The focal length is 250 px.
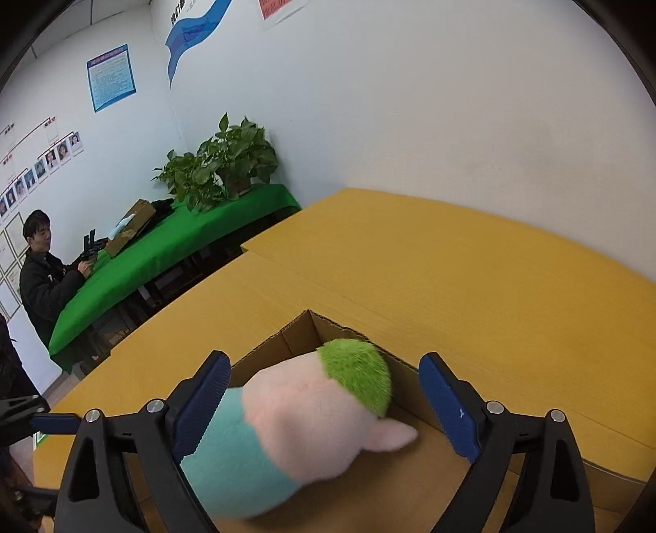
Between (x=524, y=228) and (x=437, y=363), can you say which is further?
(x=524, y=228)

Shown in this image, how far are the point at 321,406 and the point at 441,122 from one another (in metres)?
0.554

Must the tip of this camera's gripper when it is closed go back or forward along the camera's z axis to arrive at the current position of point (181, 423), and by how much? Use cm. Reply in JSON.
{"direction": "back", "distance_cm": 6.7}

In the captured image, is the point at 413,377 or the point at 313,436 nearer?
the point at 313,436

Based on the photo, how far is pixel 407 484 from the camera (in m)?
0.141

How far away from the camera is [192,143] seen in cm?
149.2

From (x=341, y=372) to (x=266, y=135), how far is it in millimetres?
1001

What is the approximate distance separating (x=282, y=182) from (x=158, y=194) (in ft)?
4.553

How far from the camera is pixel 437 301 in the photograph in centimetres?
30.0

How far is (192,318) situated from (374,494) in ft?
1.227

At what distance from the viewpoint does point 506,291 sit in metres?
0.279

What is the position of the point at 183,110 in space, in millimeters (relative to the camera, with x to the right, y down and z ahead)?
(-1033, -1250, 1291)

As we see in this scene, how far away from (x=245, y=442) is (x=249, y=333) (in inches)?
8.65

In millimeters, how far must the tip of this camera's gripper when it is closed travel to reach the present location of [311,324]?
97

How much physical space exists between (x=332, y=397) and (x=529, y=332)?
25.3 centimetres

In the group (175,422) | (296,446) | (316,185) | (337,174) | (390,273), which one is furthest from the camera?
(316,185)

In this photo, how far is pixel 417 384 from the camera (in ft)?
0.522

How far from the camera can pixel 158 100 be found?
1290 mm

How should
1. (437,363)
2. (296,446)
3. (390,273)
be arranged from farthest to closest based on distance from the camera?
(390,273) > (296,446) > (437,363)

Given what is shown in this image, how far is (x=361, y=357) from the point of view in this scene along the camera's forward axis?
15.4 cm

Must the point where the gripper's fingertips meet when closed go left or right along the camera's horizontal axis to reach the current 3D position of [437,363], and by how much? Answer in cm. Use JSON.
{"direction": "right", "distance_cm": 4.7}

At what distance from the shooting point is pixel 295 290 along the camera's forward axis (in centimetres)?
38.0

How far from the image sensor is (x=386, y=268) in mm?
378

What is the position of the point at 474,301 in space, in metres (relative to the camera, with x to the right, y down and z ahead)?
(0.192, 0.023, 0.283)

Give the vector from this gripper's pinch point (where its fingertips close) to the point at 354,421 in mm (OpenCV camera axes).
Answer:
(16, 46, 4)

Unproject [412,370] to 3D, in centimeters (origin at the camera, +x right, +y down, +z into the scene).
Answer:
(5.8, 5.8, 15.3)

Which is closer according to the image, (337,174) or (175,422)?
(175,422)
